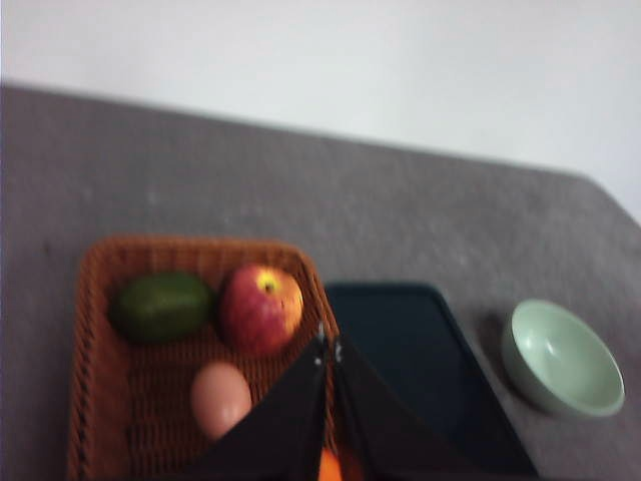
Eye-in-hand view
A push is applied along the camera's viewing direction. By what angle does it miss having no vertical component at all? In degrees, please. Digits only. 39
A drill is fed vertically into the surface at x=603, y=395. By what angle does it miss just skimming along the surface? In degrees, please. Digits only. 19
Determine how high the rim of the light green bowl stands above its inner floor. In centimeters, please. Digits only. 4
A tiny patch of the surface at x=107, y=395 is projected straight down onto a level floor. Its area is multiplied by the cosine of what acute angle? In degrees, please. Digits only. 69
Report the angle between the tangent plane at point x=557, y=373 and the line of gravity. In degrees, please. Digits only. 89
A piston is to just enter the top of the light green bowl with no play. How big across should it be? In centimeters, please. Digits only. 13
